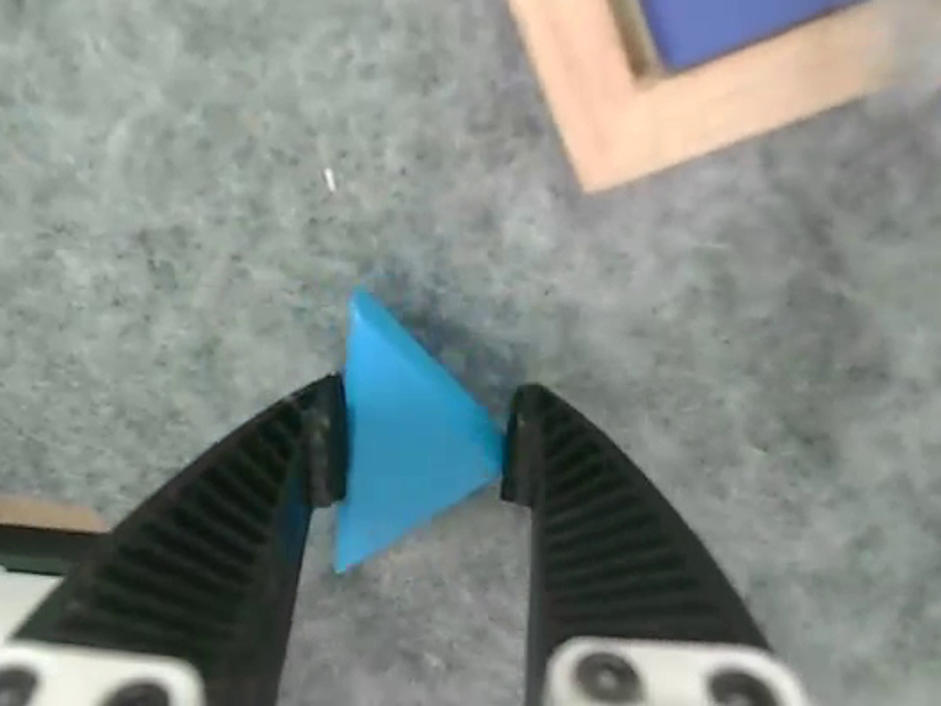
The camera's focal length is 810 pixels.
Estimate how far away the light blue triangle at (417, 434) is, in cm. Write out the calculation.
Real size ≈ 2.1 cm
Endpoints: (348, 431), (503, 439)
Size in pixels = √((503 − 348)² + (439 − 431)²) = 155 px
Depth = focal length × real size ÷ size in pixels = 810 × 2.1 ÷ 155 = 11.0 cm
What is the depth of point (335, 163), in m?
0.105
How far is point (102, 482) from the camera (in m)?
0.138
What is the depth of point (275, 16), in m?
0.096
